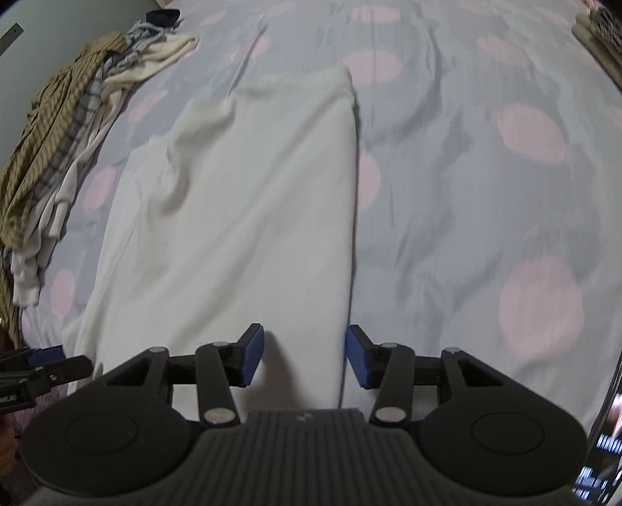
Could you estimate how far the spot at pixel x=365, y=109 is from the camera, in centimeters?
22
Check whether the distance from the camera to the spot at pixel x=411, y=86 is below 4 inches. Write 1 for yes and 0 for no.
0
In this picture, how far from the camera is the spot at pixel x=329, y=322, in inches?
7
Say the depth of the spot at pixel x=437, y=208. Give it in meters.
0.18
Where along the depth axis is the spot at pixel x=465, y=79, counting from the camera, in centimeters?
21
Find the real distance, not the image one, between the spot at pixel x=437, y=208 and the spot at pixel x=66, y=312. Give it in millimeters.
402
